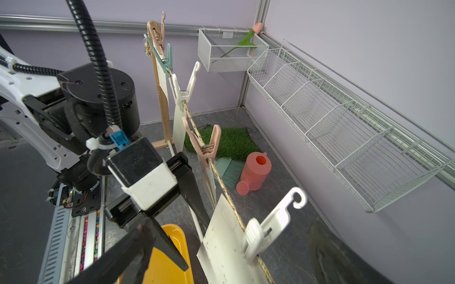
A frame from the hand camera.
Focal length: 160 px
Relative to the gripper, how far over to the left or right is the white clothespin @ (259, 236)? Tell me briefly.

My estimate is 2.1 cm to the right.

